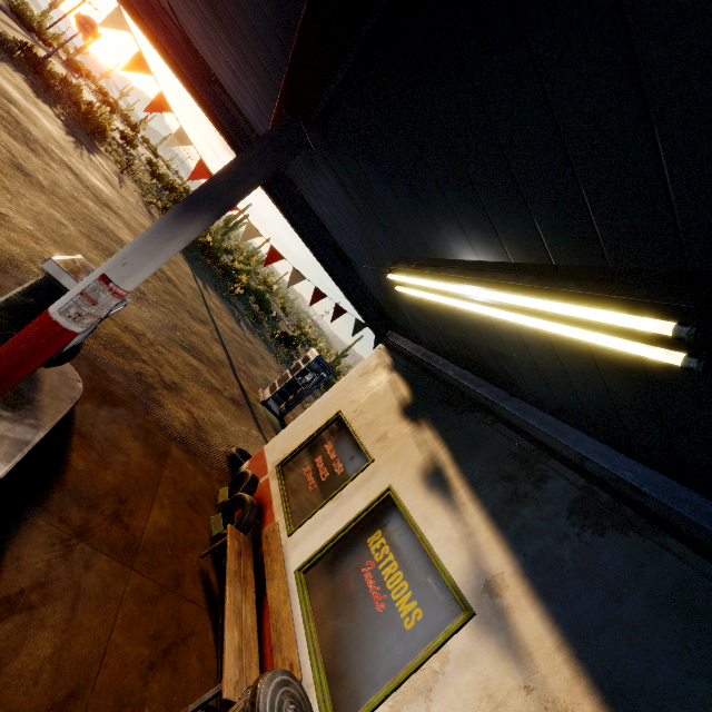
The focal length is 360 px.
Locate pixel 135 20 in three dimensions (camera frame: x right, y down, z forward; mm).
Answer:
(-2985, -4534, 4812)

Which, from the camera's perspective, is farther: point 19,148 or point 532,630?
point 19,148

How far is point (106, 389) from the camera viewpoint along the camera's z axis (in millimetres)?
5633

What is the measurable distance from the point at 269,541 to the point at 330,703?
2.02 m

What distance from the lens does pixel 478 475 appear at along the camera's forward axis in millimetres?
3812

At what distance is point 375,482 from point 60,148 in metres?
17.8

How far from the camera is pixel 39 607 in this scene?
110 inches

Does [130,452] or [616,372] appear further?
[130,452]

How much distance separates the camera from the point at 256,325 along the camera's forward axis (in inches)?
1096

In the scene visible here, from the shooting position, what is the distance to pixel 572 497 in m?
3.09

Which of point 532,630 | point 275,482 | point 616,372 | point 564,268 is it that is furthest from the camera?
point 275,482

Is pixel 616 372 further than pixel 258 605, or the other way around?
pixel 258 605

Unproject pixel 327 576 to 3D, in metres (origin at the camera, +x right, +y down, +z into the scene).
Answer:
(-0.33, 2.54, 4.10)

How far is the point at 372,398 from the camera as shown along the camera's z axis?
6.20 meters

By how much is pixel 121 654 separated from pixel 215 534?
6.78 feet

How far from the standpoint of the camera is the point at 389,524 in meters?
4.11

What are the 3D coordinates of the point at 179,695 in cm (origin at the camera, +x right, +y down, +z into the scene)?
(-159, 306, 320)

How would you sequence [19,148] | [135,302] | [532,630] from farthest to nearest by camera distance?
[19,148], [135,302], [532,630]

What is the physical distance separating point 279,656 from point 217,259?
1222 inches

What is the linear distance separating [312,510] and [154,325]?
715 cm

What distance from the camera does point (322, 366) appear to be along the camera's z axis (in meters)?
13.2

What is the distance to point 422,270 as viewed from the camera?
3.35 metres

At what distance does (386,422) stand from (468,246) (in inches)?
134
